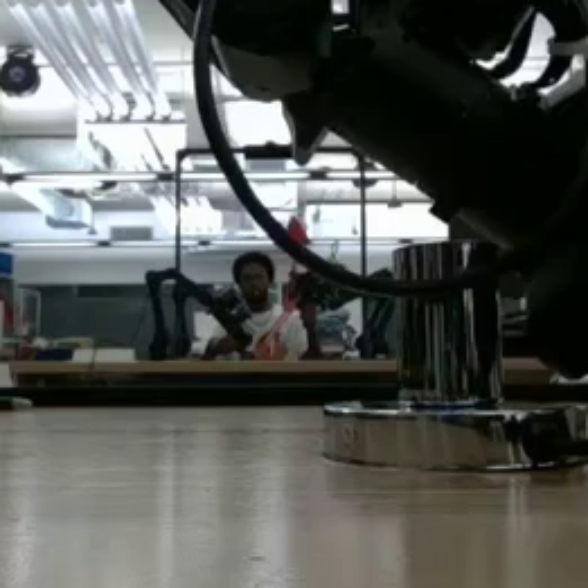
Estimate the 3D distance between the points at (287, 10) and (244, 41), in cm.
2.2
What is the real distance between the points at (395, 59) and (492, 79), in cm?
4.3
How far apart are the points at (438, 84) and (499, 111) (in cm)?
2.7
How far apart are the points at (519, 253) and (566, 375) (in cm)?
7.1
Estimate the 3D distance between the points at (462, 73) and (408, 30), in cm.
2.9
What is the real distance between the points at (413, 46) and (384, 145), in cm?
4.1
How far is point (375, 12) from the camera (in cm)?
33.4
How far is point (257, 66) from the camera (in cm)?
32.4
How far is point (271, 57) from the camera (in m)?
0.316
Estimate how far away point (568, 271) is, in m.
0.246
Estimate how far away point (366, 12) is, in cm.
32.9
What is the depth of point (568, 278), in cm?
24.6
